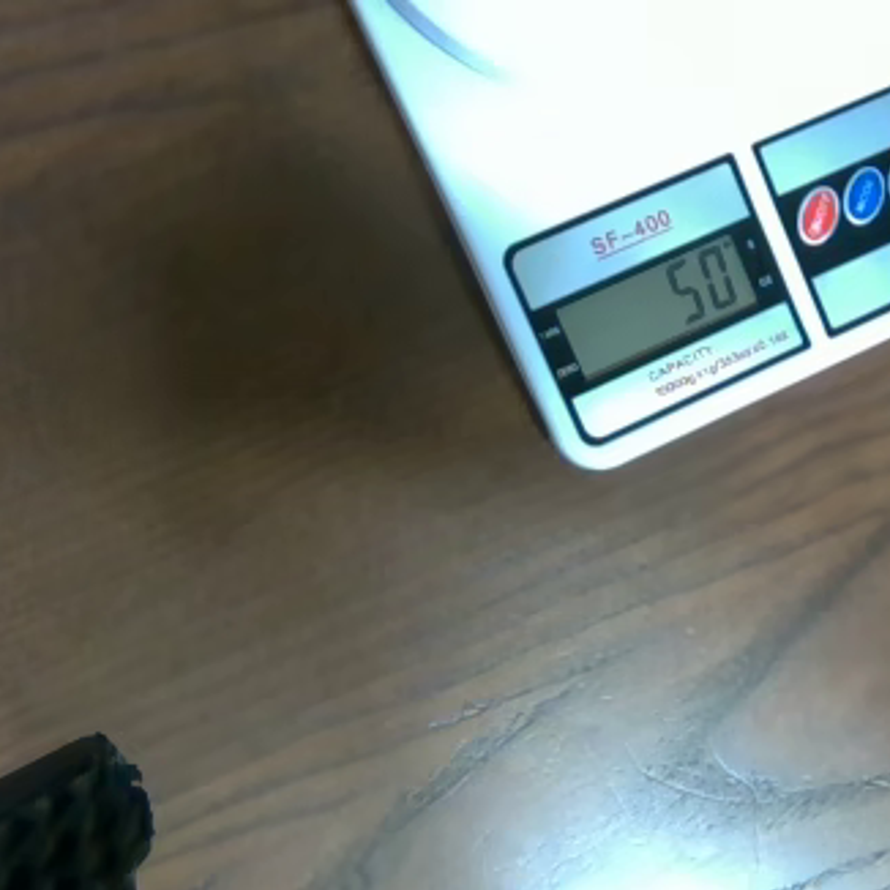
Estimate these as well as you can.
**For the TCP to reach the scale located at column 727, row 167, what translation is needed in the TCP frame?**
Right by 4.2cm; up by 4.6cm; forward by 17.5cm.

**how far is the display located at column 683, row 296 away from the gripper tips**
Approximately 16.3cm.

